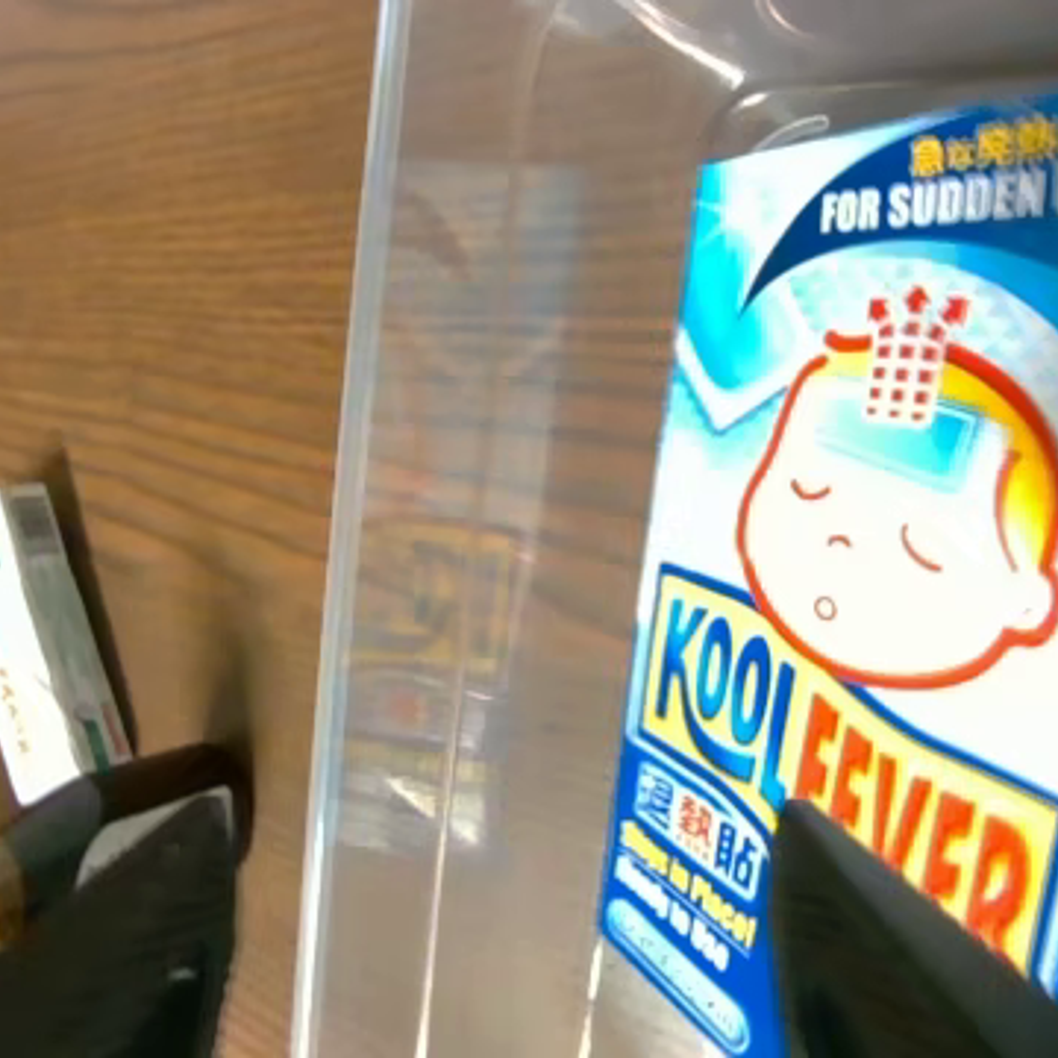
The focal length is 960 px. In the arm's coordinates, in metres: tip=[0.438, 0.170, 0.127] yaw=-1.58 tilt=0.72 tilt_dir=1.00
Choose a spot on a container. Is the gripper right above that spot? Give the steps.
Container: pixel (556, 107)
Spot straight below the gripper: (814, 694)
Error right in the picture ≈ -0.082 m
Error up in the picture ≈ 0.130 m
Picture right, in the arm's axes = (cos(yaw), sin(yaw)) = (cos(-1.58), sin(-1.58)) = (-0.009, -1.000)
Picture up, in the arm's axes = (-sin(yaw), cos(yaw)) = (1.000, -0.009)
Move = error right × picture right + error up × picture up = -0.082 × (-0.009, -1.000) + 0.130 × (1.000, -0.009) = (0.131, 0.081) m
Goal = tip + move = (0.438, 0.170) + (0.131, 0.081) = (0.569, 0.251) m
Length of the move = √(0.131² + 0.081²) = 0.154 m
Lined up (within 0.02 m)? 0.154 ≥ 0.02, so no
